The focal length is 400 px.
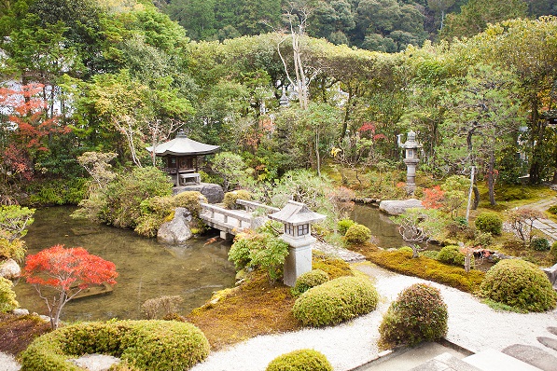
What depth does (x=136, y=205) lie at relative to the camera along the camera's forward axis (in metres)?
16.5

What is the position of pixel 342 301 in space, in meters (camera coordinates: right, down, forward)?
(1.18, 2.12, 7.43)

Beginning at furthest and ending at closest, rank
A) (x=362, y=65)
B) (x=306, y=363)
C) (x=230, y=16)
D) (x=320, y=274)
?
(x=230, y=16), (x=362, y=65), (x=320, y=274), (x=306, y=363)

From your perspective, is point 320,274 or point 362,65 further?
point 362,65

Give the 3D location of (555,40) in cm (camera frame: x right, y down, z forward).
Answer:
(1021, -535, 1485)

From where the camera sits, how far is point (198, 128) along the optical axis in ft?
74.1

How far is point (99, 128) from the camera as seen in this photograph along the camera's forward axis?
21.5 meters

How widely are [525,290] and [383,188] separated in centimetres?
1281

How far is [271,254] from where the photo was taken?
8.68m

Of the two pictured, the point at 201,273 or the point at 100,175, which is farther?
the point at 100,175

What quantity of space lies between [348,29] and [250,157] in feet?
68.9

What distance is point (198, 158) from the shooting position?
19944mm

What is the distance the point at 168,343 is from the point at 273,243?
328 centimetres

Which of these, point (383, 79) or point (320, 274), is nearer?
point (320, 274)

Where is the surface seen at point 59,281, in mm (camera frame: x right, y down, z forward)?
(-3963, 1744, 7257)

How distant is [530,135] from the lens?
700 inches

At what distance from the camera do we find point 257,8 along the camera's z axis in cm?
3450

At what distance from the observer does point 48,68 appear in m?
20.4

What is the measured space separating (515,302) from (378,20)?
34.8 m

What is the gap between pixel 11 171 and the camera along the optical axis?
1990 cm

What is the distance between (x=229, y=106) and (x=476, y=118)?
12535 mm

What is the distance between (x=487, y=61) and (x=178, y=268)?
14735 millimetres

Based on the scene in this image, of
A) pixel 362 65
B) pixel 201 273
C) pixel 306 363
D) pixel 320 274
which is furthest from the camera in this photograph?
pixel 362 65
